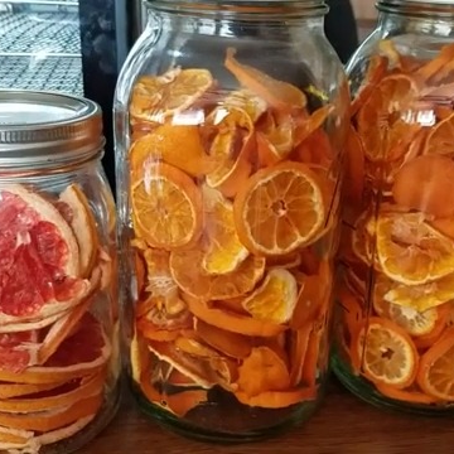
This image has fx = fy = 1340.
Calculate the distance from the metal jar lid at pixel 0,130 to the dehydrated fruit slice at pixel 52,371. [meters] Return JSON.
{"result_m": 0.120}
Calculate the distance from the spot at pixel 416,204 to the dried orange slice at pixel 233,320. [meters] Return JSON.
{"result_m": 0.110}
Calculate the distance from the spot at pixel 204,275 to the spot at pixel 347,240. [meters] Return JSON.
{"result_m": 0.096}
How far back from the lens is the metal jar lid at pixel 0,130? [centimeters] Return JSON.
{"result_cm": 60.9}
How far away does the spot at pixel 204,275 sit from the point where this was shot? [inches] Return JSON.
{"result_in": 25.6}
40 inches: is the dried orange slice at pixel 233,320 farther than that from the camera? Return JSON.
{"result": false}
